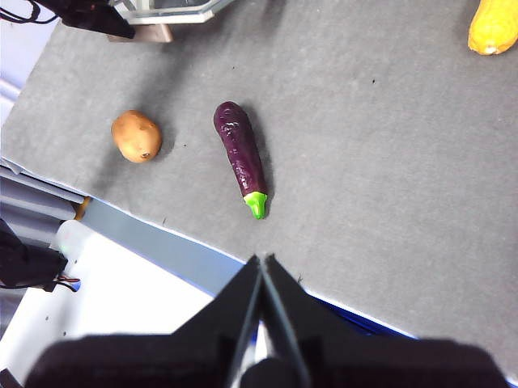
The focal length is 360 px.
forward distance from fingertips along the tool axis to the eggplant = 31.8cm
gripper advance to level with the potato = 39.3cm
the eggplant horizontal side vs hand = left
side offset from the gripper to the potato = 17.9cm to the left
